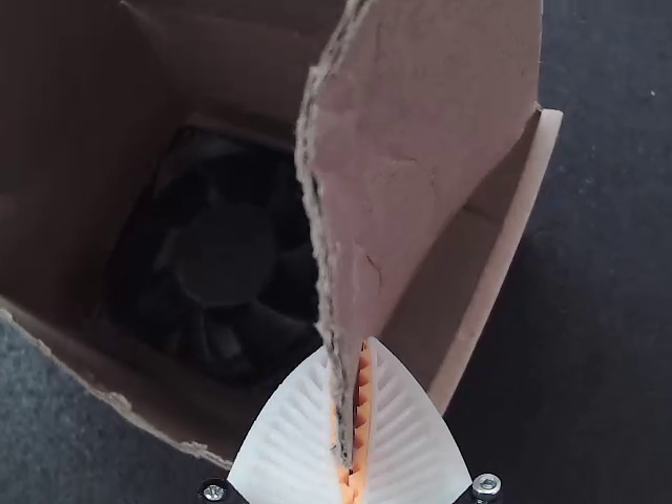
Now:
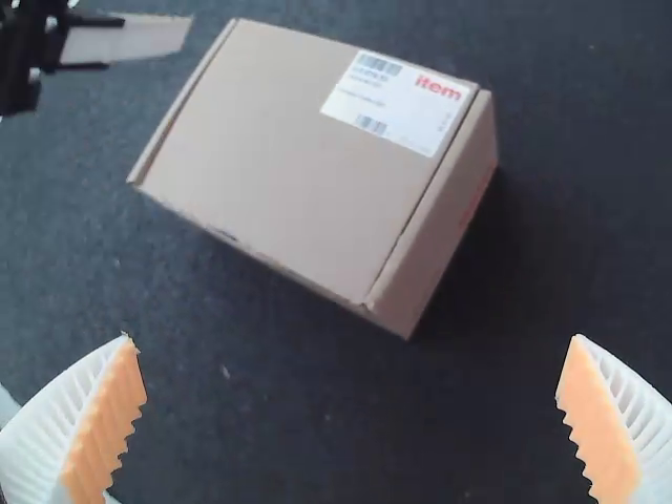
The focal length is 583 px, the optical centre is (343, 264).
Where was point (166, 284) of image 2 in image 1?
[19, 385]
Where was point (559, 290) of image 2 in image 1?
[596, 463]
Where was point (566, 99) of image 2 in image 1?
[623, 164]
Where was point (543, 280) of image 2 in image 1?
[576, 449]
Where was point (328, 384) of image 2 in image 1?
out of view
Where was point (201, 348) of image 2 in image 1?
[62, 487]
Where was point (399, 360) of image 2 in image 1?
out of view
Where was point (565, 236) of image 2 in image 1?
[613, 381]
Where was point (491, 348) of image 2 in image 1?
out of view
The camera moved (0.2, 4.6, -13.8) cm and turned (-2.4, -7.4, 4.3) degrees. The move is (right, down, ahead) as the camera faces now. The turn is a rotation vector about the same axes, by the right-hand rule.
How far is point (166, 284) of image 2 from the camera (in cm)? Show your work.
Same point in image 1: (19, 385)
Lens distortion: too large to triangulate
Depth by eye ≈ 39.7 cm
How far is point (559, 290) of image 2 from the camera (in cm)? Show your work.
Same point in image 1: (596, 463)
Lens distortion: too large to triangulate
Depth by eye ≈ 32.0 cm
